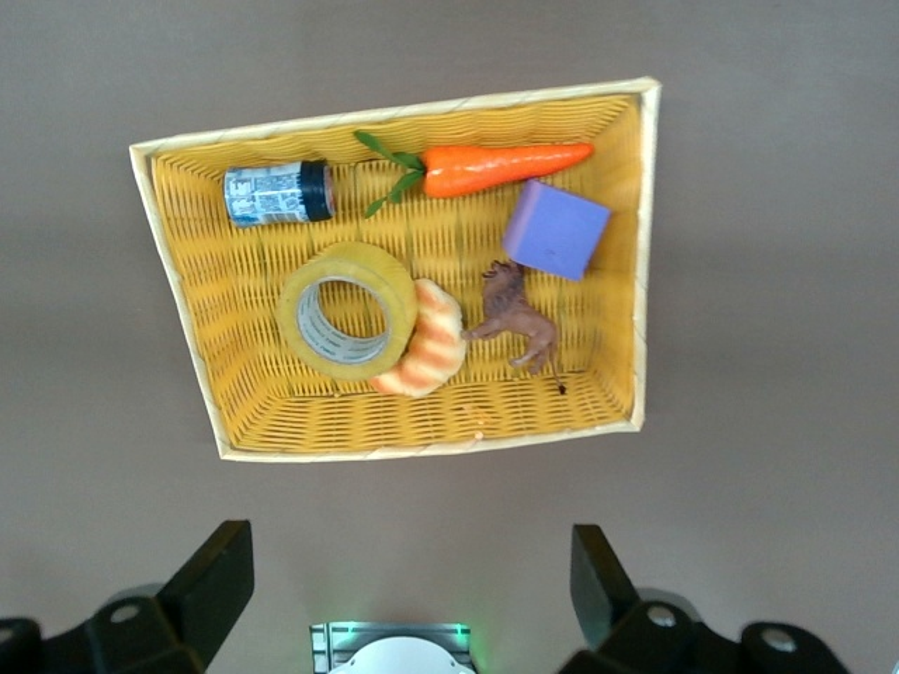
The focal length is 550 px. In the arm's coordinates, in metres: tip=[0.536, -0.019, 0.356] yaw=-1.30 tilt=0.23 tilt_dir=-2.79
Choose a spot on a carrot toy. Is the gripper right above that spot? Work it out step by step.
Carrot toy: at (454, 169)
Going straight down, the gripper lands at: (429, 272)
Gap right in the picture ≈ 0.022 m
Gap up in the picture ≈ 0.091 m
Picture right, in the arm's axes = (cos(yaw), sin(yaw)) = (cos(-1.30), sin(-1.30)) = (0.267, -0.964)
Picture up, in the arm's axes = (-sin(yaw), cos(yaw)) = (0.964, 0.267)
Move = gap right * picture right + gap up * picture up = 0.022 * (0.267, -0.964) + 0.091 * (0.964, 0.267) = (0.094, 0.003) m
Goal = tip + move = (0.536, -0.019) + (0.094, 0.003) = (0.630, -0.016) m
Distance to move = sqrt(0.094^2 + 0.003^2) = 0.094 m
Lined up (within 0.02 m)? 0.094 >= 0.02, so no
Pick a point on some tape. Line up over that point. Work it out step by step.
Tape: at (339, 354)
Going straight down, the gripper lands at: (429, 272)
Gap right in the picture ≈ -0.080 m
Gap up in the picture ≈ -0.065 m
Picture right, in the arm's axes = (cos(yaw), sin(yaw)) = (cos(-1.30), sin(-1.30)) = (0.267, -0.964)
Picture up, in the arm's axes = (-sin(yaw), cos(yaw)) = (0.964, 0.267)
Move = gap right * picture right + gap up * picture up = -0.080 * (0.267, -0.964) + (-0.065) * (0.964, 0.267) = (-0.084, 0.060) m
Goal = tip + move = (0.536, -0.019) + (-0.084, 0.060) = (0.452, 0.041) m
Distance to move = sqrt((-0.084)^2 + 0.060^2) = 0.103 m
Lined up already (within 0.02 m)? 0.103 >= 0.02, so no
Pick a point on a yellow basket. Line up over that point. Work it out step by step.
Yellow basket: at (276, 410)
Going straight down, the gripper lands at: (429, 272)
Gap right in the picture ≈ -0.153 m
Gap up in the picture ≈ -0.136 m
Picture right, in the arm's axes = (cos(yaw), sin(yaw)) = (cos(-1.30), sin(-1.30)) = (0.267, -0.964)
Picture up, in the arm's axes = (-sin(yaw), cos(yaw)) = (0.964, 0.267)
Move = gap right * picture right + gap up * picture up = -0.153 * (0.267, -0.964) + (-0.136) * (0.964, 0.267) = (-0.172, 0.111) m
Goal = tip + move = (0.536, -0.019) + (-0.172, 0.111) = (0.364, 0.092) m
Distance to move = sqrt((-0.172)^2 + 0.111^2) = 0.205 m
Lined up already (within 0.02 m)? 0.205 >= 0.02, so no
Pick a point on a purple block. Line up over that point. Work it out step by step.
Purple block: at (554, 230)
Going straight down, the gripper lands at: (429, 272)
Gap right in the picture ≈ 0.099 m
Gap up in the picture ≈ 0.046 m
Picture right, in the arm's axes = (cos(yaw), sin(yaw)) = (cos(-1.30), sin(-1.30)) = (0.267, -0.964)
Picture up, in the arm's axes = (-sin(yaw), cos(yaw)) = (0.964, 0.267)
Move = gap right * picture right + gap up * picture up = 0.099 * (0.267, -0.964) + 0.046 * (0.964, 0.267) = (0.071, -0.083) m
Goal = tip + move = (0.536, -0.019) + (0.071, -0.083) = (0.607, -0.102) m
Distance to move = sqrt(0.071^2 + (-0.083)^2) = 0.109 m
Lined up already (within 0.02 m)? 0.109 >= 0.02, so no
